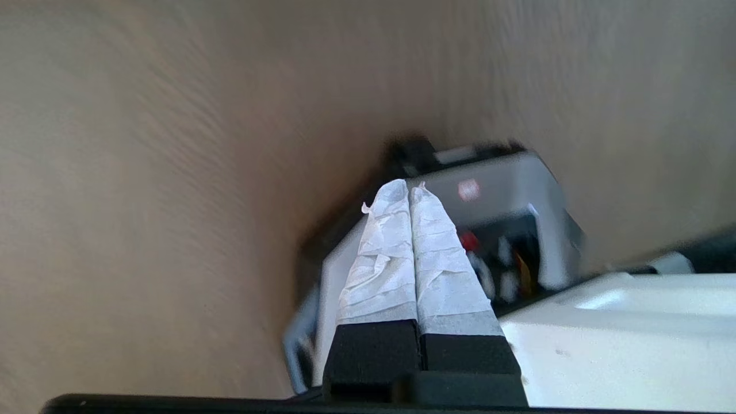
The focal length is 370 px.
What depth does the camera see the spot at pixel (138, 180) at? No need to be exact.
approx. 24 inches
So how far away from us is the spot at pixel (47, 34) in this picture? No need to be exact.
approx. 20 inches
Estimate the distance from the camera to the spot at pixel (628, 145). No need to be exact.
approx. 40 inches
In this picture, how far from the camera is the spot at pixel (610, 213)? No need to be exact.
approx. 42 inches
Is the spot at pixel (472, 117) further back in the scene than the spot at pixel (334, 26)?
yes
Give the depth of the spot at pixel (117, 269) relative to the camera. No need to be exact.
approx. 24 inches
